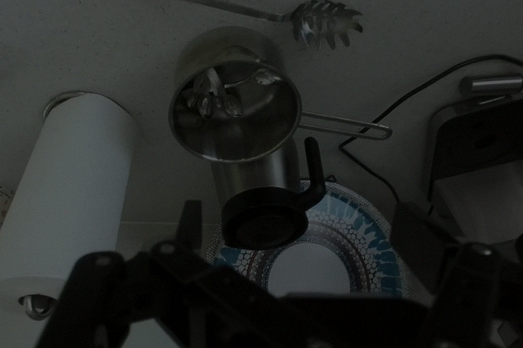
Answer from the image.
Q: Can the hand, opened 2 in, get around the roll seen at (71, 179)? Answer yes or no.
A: no
